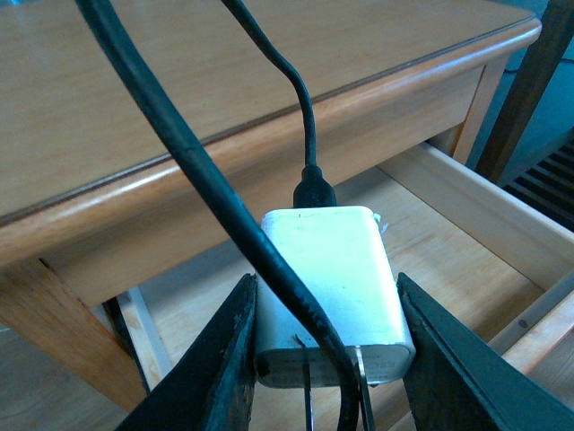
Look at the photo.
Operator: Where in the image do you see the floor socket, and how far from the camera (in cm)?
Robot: floor socket not found
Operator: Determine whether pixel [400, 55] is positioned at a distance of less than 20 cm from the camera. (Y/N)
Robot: N
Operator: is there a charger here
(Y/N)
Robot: Y
